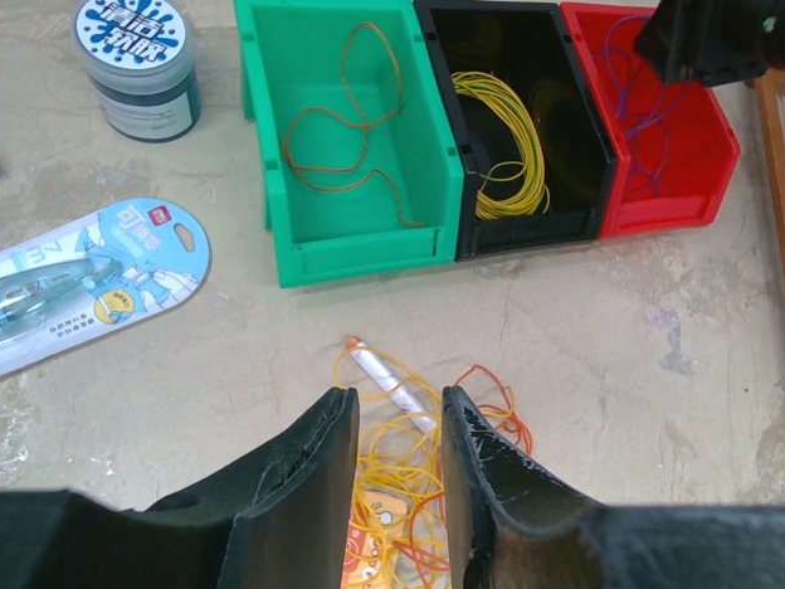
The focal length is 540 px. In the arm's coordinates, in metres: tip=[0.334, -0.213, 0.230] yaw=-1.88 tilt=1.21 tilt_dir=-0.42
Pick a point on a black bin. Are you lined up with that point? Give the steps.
Black bin: at (502, 38)
Spot straight below the gripper: (320, 465)
Offset right in the picture ≈ 0.114 m
Offset up in the picture ≈ 0.321 m
Picture right, in the arm's axes = (cos(yaw), sin(yaw)) = (cos(-1.88), sin(-1.88)) = (-0.304, -0.953)
Picture up, in the arm's axes = (-sin(yaw), cos(yaw)) = (0.953, -0.304)
Move = offset right × picture right + offset up × picture up = 0.114 × (-0.304, -0.953) + 0.321 × (0.953, -0.304) = (0.271, -0.206) m
New position = tip + move = (0.334, -0.213) + (0.271, -0.206) = (0.605, -0.419) m
Length of the move = √(0.271² + (-0.206)²) = 0.340 m
Lined up (within 0.02 m)? 0.340 ≥ 0.02, so no
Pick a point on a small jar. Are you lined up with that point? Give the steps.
Small jar: at (135, 49)
Spot straight below the gripper: (320, 465)
Offset right in the picture ≈ -0.132 m
Offset up in the picture ≈ 0.225 m
Picture right, in the arm's axes = (cos(yaw), sin(yaw)) = (cos(-1.88), sin(-1.88)) = (-0.304, -0.953)
Picture up, in the arm's axes = (-sin(yaw), cos(yaw)) = (0.953, -0.304)
Move = offset right × picture right + offset up × picture up = -0.132 × (-0.304, -0.953) + 0.225 × (0.953, -0.304) = (0.255, 0.057) m
New position = tip + move = (0.334, -0.213) + (0.255, 0.057) = (0.589, -0.156) m
Length of the move = √(0.255² + 0.057²) = 0.261 m
Lined up (within 0.02 m)? 0.261 ≥ 0.02, so no
